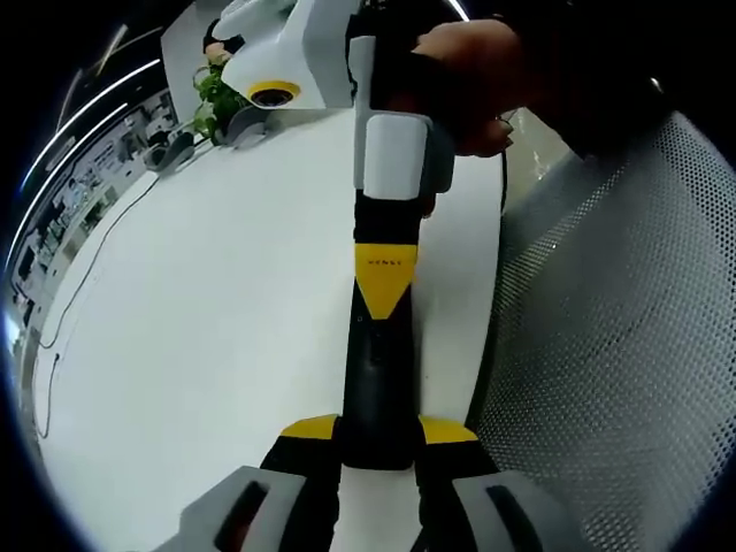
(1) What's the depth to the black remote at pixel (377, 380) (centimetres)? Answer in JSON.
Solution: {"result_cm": 11.6}
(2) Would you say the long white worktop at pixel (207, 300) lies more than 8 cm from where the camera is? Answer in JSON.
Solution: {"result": true}
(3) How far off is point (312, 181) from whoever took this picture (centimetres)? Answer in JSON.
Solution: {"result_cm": 25.6}
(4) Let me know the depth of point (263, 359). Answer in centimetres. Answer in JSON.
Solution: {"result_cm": 14.1}
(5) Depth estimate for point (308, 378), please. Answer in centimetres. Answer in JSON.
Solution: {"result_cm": 13.5}
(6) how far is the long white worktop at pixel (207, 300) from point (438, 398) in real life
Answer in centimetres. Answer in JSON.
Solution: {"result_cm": 19.1}
